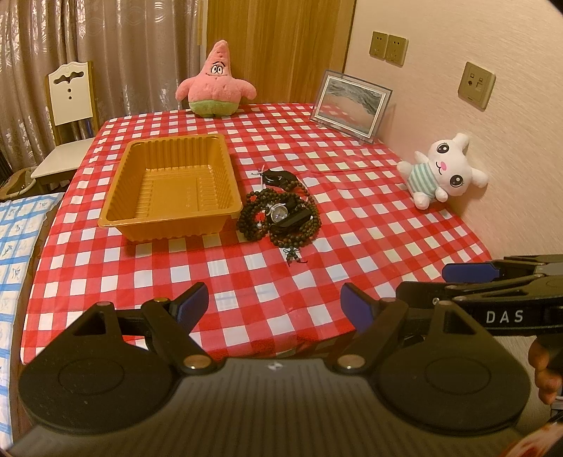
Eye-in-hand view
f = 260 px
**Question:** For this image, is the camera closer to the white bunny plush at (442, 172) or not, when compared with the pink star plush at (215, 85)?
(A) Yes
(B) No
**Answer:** A

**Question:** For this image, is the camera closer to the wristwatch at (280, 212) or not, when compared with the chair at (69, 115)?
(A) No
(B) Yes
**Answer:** B

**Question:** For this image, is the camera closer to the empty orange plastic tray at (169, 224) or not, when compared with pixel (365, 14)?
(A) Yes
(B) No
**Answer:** A

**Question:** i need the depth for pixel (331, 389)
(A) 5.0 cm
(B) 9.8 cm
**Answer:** A

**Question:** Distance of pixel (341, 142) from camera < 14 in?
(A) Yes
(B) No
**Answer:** B

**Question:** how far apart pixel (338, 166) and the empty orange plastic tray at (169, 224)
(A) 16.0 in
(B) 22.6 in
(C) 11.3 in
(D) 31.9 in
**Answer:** A

